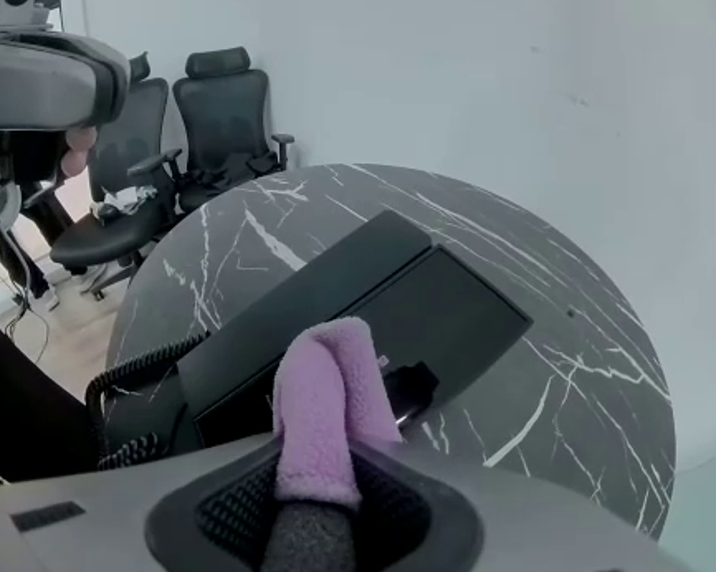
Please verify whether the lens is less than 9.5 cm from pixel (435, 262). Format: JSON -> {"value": false}
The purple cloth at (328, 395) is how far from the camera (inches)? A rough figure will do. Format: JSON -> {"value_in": 4}
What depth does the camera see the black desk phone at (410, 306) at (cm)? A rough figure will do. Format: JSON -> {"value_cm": 14}
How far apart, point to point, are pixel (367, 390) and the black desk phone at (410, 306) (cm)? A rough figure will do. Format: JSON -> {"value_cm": 5}
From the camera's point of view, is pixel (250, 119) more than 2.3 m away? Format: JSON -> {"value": false}
